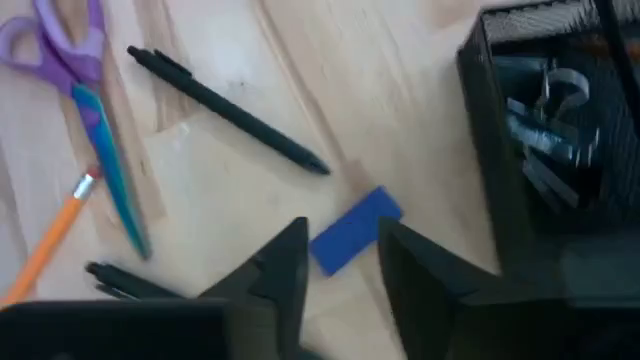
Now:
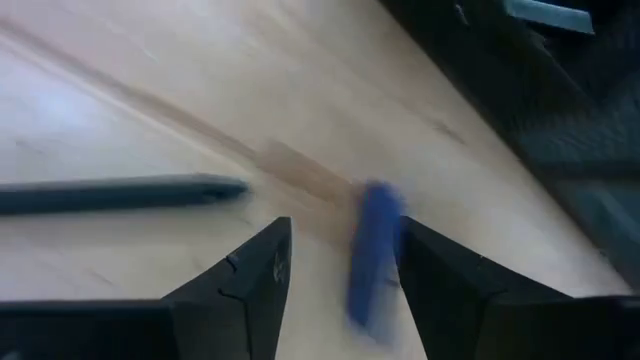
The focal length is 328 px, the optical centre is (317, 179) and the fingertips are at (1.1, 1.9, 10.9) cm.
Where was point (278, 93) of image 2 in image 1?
[378, 137]
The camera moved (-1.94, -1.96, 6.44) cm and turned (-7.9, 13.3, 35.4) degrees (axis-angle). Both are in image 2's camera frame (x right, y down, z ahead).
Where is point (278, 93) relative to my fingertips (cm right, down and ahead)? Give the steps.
Same point in image 1: (378, 137)
Lens distortion: small
Corrected for the turn = (378, 137) rotated by (7.9, -13.3, -35.4) degrees = (256, 87)
Disparity in x = 256 - 278 = -22 px
Pixels from centre = 256 - 317 = -61 px
Depth = (focal length * move right - pixels from centre * move ahead) / disparity = (328 * (-1.94) - (-61) * 6.44) / (-22) = (-636.32 - (-392.84)) / (-22) = -243.48 / (-22) = 11.1 cm
Right of the camera = (x - centre x) * depth / focal length = (278 - 317) * 11.1 / 328 = -1.3 cm
Down from the camera = (y - centre y) * depth / focal length = (93 - 179) * 11.1 / 328 = -2.9 cm
From the fingertips = (right, down, depth) - fingertips = (-1.3, -2.9, 11.1) - (1.1, 1.9, 10.9) = (-2.4, -4.8, 0.2) cm
Between the fingers? no
